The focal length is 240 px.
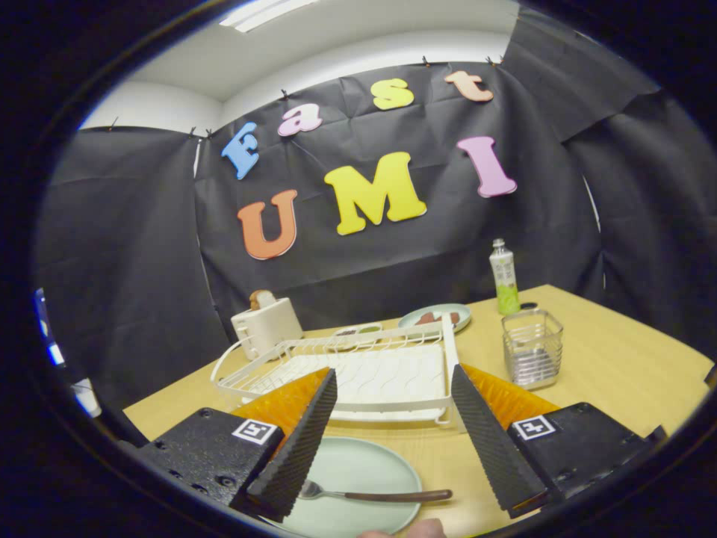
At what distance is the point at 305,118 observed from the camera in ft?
3.020

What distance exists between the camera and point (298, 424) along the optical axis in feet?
0.270

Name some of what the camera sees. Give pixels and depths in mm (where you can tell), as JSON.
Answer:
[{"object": "wire basket", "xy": [532, 348]}, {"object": "green bottle", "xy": [504, 278], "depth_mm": 508}, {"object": "wooden tabletop", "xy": [618, 359]}, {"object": "white wire dish rack", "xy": [349, 366]}, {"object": "spoon", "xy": [375, 494]}, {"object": "white toaster", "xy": [267, 323], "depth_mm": 627}]

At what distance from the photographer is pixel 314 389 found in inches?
4.70

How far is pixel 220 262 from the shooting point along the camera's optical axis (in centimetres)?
99.7

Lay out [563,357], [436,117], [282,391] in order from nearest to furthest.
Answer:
[282,391], [563,357], [436,117]

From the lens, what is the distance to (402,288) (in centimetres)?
87.5

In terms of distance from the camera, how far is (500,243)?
1.705 ft

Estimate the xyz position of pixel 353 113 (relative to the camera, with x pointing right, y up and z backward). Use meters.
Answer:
(-0.056, 0.819, -0.888)

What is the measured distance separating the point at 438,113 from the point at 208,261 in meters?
1.311

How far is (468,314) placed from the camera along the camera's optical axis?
1.833 ft

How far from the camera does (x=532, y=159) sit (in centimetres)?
69.8

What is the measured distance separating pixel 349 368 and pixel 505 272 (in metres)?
0.438

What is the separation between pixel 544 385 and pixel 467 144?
976 mm

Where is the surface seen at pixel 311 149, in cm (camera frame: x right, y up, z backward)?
(-22.9, 59.8, -92.7)

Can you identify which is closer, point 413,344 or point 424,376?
point 424,376

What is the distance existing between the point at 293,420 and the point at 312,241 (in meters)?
0.899
